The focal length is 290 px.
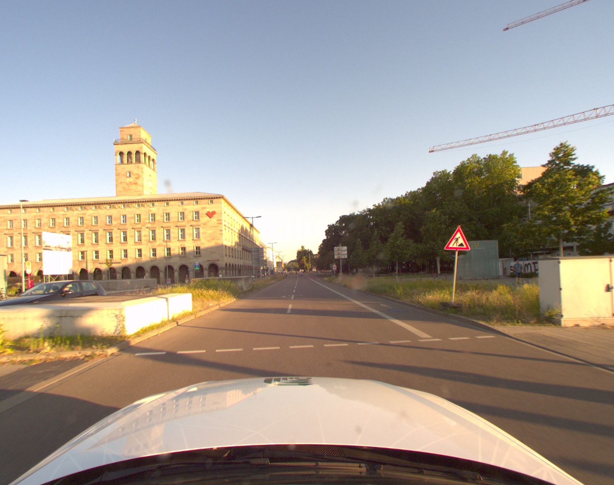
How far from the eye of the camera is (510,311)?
911cm

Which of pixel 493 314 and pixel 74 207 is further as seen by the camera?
pixel 74 207

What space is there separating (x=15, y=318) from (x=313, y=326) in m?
7.01

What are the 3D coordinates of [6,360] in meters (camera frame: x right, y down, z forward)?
(-5.36, 2.06, 4.65)

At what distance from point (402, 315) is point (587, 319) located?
453 centimetres

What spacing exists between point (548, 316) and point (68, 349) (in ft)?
36.7

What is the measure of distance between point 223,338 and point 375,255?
32620 millimetres

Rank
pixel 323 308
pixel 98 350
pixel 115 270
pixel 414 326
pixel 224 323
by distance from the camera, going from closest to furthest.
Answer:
pixel 98 350 < pixel 414 326 < pixel 224 323 < pixel 323 308 < pixel 115 270

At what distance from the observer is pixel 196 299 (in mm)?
14208

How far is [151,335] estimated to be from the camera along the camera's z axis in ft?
21.1

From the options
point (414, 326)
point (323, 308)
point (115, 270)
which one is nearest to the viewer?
point (414, 326)

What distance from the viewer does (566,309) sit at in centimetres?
773

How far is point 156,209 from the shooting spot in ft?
222

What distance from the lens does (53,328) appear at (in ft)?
19.1

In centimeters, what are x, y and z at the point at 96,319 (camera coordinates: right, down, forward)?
(-460, 164, 591)

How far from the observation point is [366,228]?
73.3 metres

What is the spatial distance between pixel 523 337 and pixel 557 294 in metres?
2.08

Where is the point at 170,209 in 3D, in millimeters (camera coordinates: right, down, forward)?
(-32571, -7759, 67882)

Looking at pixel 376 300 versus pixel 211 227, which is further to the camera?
pixel 211 227

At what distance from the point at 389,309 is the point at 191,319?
774 cm

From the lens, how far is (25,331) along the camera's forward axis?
581 cm

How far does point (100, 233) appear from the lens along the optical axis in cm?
6666

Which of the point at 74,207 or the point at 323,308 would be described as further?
the point at 74,207
